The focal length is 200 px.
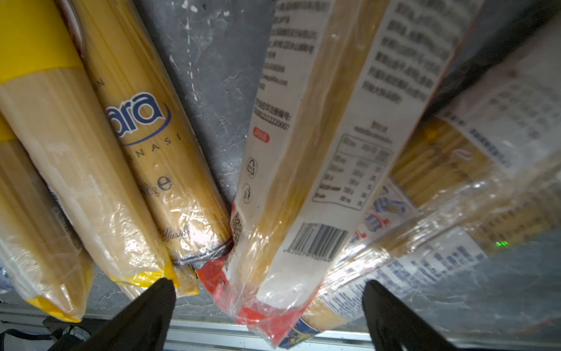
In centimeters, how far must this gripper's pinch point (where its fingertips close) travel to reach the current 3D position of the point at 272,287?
2.0

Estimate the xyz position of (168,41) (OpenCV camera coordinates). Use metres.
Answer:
(-0.066, -0.082, 0.129)

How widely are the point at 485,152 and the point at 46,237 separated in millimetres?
258

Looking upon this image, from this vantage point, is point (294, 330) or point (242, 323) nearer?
point (242, 323)

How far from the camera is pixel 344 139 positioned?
7.9 cm

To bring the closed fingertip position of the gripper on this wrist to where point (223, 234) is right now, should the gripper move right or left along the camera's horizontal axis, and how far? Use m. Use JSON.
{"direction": "left", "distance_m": 0.034}

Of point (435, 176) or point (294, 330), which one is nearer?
point (435, 176)

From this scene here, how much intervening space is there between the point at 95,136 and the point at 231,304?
12.7cm

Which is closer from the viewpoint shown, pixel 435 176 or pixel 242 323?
pixel 435 176

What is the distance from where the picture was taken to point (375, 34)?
0.07m

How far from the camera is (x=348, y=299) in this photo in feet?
0.43

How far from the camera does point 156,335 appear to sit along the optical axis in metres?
0.08

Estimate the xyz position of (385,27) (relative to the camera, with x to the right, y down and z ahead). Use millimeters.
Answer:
(40, -47, 67)

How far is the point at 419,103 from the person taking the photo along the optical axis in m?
0.08

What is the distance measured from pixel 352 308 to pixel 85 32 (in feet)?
0.73

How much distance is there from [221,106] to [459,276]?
7.99 inches

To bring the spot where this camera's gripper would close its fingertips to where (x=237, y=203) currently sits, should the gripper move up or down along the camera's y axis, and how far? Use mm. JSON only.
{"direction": "up", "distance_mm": 34}

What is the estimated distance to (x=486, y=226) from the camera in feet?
0.31

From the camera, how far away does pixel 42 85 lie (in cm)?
10.4

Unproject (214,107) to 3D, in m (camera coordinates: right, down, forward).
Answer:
(-0.038, -0.045, 0.138)

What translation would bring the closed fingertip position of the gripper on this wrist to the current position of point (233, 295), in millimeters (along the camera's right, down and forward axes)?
(-21, 20, 30)

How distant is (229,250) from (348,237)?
0.09 m

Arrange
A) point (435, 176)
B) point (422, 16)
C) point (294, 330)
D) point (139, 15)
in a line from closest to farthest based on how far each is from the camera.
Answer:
1. point (422, 16)
2. point (435, 176)
3. point (139, 15)
4. point (294, 330)

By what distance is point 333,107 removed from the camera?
0.252 feet

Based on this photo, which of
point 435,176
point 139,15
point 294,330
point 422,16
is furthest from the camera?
point 294,330

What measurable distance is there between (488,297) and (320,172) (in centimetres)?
16.9

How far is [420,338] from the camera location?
0.07m
